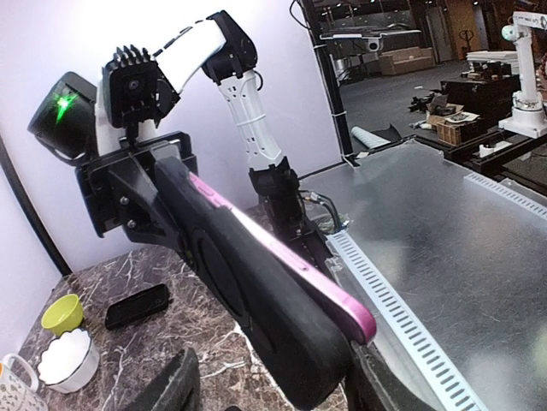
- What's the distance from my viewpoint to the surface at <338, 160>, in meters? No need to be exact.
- I'd say 0.88 metres.
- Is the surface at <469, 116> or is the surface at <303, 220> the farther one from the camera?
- The more distant is the surface at <469, 116>.
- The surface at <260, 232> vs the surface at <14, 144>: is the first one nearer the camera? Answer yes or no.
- yes
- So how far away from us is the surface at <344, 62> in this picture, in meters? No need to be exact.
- That's 0.74 metres.
